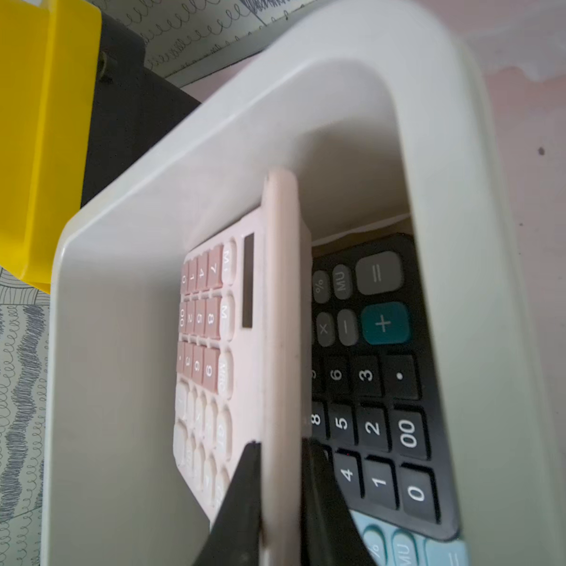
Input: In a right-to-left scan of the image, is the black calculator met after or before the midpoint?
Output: Before.
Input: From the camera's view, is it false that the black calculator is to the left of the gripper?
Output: Yes.
